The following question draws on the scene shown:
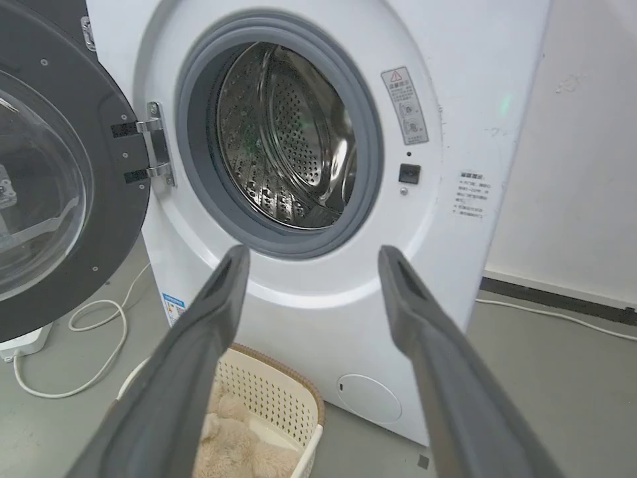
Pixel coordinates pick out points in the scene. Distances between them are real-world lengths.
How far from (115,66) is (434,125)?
1.602ft

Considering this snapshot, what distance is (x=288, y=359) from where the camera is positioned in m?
0.611

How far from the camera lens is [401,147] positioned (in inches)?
14.66

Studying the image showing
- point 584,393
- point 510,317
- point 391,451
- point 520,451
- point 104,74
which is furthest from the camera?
point 510,317

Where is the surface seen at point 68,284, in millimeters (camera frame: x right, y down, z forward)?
(-394, 71, 489)

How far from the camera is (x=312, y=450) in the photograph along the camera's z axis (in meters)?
0.412

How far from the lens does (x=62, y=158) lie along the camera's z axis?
42.1 cm

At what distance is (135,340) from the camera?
79.4 centimetres

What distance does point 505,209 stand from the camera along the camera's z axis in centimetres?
84.1

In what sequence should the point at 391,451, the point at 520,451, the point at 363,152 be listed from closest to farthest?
1. the point at 520,451
2. the point at 363,152
3. the point at 391,451

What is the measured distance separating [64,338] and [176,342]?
3.230 ft

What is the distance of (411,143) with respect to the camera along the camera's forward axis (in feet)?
1.195

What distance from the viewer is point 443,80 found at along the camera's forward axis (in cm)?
30.9

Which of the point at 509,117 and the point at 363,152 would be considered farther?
the point at 363,152

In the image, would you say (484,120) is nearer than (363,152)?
Yes

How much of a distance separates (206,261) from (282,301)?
0.165 meters

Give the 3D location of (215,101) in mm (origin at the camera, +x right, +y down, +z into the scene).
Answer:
(-174, -232, 537)

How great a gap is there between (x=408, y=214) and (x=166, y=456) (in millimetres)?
377

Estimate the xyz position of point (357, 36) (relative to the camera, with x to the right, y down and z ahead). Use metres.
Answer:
(0.041, -0.213, 0.340)

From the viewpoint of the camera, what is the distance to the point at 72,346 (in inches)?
30.69

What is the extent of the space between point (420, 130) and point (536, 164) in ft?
1.896

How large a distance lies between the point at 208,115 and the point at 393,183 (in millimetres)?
340

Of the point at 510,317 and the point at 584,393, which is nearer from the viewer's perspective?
the point at 584,393
